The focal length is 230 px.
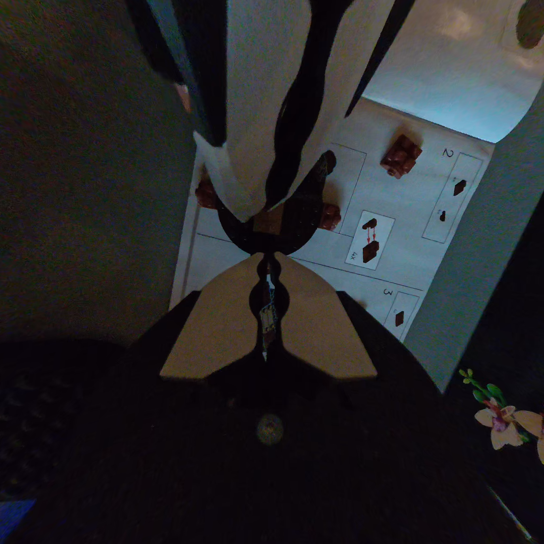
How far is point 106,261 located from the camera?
15.0cm

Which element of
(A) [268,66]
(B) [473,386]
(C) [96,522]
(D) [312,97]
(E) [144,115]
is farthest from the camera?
(B) [473,386]

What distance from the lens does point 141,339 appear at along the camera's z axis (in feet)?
0.243

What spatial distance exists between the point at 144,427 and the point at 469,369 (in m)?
0.224

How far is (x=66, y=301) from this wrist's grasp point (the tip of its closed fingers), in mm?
142

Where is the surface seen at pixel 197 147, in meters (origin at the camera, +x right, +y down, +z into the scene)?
(-0.044, -0.073, 0.134)

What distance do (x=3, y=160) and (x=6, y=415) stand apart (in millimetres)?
163

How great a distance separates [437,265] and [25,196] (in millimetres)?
269

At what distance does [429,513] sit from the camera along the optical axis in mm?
39

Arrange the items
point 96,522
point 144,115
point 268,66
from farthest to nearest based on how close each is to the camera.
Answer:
point 144,115 → point 268,66 → point 96,522

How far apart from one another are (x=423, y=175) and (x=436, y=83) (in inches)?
1.87

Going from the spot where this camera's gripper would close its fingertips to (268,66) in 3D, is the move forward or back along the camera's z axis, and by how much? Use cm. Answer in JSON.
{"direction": "back", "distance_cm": 8.4}

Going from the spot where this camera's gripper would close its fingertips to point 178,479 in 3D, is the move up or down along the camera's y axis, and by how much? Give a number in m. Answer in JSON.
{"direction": "down", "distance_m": 0.049}

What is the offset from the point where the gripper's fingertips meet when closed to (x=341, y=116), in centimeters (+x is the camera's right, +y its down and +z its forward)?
(3.1, -5.6, -4.6)

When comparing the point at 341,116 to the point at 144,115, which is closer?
the point at 341,116

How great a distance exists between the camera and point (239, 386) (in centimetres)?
7.1

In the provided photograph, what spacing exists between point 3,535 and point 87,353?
222 mm

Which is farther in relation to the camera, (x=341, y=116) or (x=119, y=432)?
(x=341, y=116)

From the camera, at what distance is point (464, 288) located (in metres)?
0.168

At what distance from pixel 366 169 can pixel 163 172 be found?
124mm

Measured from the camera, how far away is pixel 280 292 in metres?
0.098

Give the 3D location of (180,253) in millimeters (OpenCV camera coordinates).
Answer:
(-60, -12, 150)

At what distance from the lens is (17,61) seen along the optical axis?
4.69 inches

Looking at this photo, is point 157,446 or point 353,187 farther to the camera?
point 353,187

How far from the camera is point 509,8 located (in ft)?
0.393

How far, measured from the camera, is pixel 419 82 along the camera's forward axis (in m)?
0.126

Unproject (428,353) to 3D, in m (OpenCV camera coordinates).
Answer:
(0.125, 0.065, 0.182)
